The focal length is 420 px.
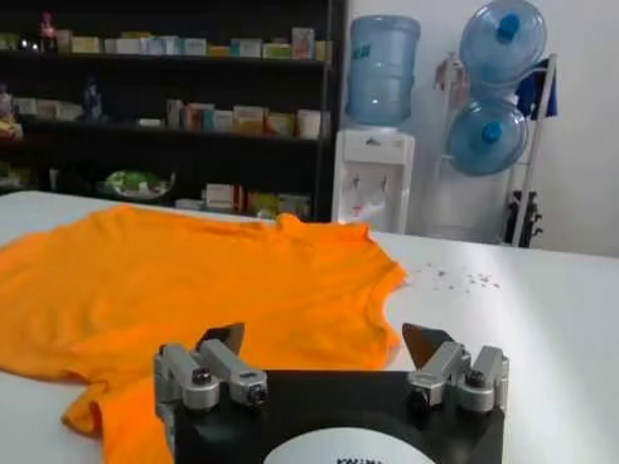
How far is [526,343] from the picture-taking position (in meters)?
0.41

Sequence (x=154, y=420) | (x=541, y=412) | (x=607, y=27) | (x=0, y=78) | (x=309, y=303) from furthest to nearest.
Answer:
(x=0, y=78), (x=607, y=27), (x=309, y=303), (x=541, y=412), (x=154, y=420)

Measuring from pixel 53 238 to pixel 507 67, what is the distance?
1388 millimetres

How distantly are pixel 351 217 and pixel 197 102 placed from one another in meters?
0.98

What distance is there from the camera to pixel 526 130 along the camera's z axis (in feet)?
4.71

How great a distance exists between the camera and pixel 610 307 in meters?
0.50

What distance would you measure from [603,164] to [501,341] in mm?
1730

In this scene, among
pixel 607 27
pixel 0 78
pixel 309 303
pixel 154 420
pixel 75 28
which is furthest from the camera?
pixel 0 78

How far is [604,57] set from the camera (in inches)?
64.57

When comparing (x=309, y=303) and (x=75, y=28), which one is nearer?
(x=309, y=303)

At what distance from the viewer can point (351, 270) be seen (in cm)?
56.2

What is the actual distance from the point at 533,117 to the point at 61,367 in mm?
1597

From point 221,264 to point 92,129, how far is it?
6.597ft

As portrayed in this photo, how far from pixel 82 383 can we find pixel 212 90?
6.162 feet

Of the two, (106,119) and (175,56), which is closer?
(175,56)

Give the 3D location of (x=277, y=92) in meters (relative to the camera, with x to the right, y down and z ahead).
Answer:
(-0.146, -0.643, 1.931)

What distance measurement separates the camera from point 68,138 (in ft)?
7.36

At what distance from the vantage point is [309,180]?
6.539 ft

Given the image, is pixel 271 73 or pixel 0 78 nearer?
pixel 271 73

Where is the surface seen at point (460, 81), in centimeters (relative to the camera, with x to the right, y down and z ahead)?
(54.8, -54.6, 152.0)

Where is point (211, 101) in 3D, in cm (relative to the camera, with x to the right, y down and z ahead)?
(-47.7, -63.1, 202.0)

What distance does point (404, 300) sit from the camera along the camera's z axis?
49.0 cm

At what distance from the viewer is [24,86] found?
225.0 cm
